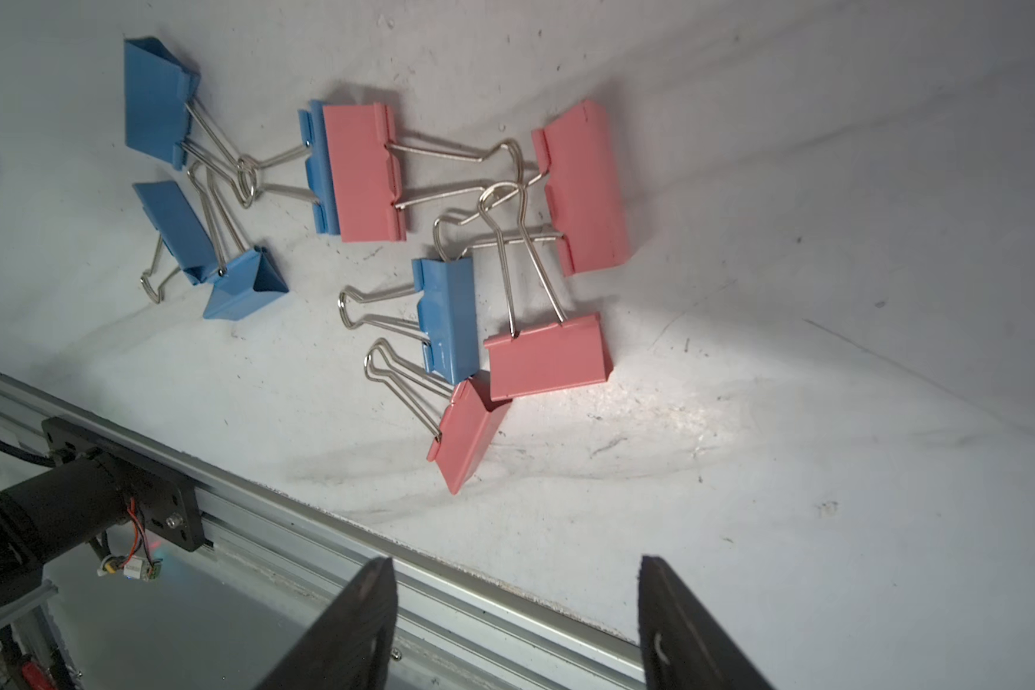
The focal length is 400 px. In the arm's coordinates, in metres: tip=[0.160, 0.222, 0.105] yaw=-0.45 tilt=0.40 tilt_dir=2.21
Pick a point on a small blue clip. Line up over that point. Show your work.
Small blue clip: pixel (159, 89)
Where the gripper would land: (589, 423)
Error right in the image ~ -0.213 m
Error up in the image ~ 0.136 m
Image right, in the arm's axes = (cos(yaw), sin(yaw)) = (cos(-0.45), sin(-0.45)) = (0.900, -0.435)
Image up, in the arm's axes = (-sin(yaw), cos(yaw)) = (0.435, 0.900)
Move = error right * image right + error up * image up = -0.213 * (0.900, -0.435) + 0.136 * (0.435, 0.900) = (-0.133, 0.215) m
Goal = tip + move = (0.160, 0.222) + (-0.133, 0.215) = (0.027, 0.437) m
Length of the move = sqrt((-0.133)**2 + 0.215**2) = 0.253 m
Lined up to begin with (within 0.02 m)? 0.253 >= 0.02, so no
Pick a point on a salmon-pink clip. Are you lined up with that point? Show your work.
Salmon-pink clip: pixel (466, 428)
Where the gripper would land: (589, 423)
Error right in the image ~ -0.055 m
Error up in the image ~ -0.008 m
Image right, in the arm's axes = (cos(yaw), sin(yaw)) = (cos(-0.45), sin(-0.45)) = (0.900, -0.435)
Image up, in the arm's axes = (-sin(yaw), cos(yaw)) = (0.435, 0.900)
Move = error right * image right + error up * image up = -0.055 * (0.900, -0.435) + (-0.008) * (0.435, 0.900) = (-0.053, 0.017) m
Goal = tip + move = (0.160, 0.222) + (-0.053, 0.017) = (0.107, 0.239) m
Length of the move = sqrt((-0.053)**2 + 0.017**2) = 0.056 m
Lined up (within 0.02 m)? 0.056 >= 0.02, so no
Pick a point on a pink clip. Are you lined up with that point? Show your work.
Pink clip: pixel (572, 143)
Where the gripper would land: (589, 423)
Error right in the image ~ -0.008 m
Error up in the image ~ 0.102 m
Image right, in the arm's axes = (cos(yaw), sin(yaw)) = (cos(-0.45), sin(-0.45)) = (0.900, -0.435)
Image up, in the arm's axes = (-sin(yaw), cos(yaw)) = (0.435, 0.900)
Move = error right * image right + error up * image up = -0.008 * (0.900, -0.435) + 0.102 * (0.435, 0.900) = (0.037, 0.095) m
Goal = tip + move = (0.160, 0.222) + (0.037, 0.095) = (0.197, 0.317) m
Length of the move = sqrt(0.037**2 + 0.095**2) = 0.102 m
Lined up (within 0.02 m)? 0.102 >= 0.02, so no
